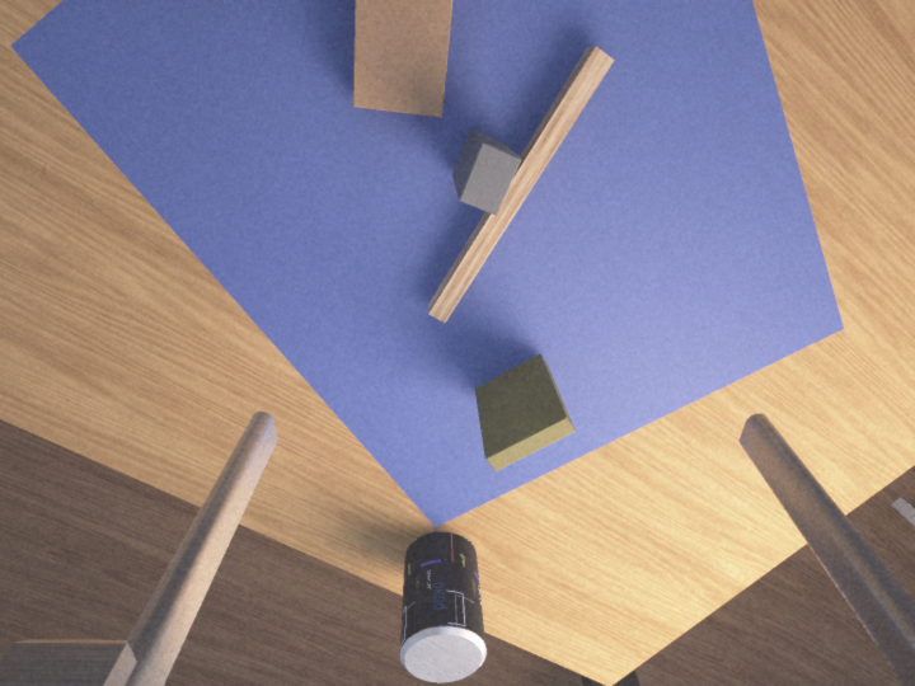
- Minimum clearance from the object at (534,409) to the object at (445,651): 15.5 centimeters
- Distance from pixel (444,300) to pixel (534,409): 10.5 centimeters
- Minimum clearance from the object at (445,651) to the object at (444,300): 23.6 centimeters
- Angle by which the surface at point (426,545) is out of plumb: 0 degrees
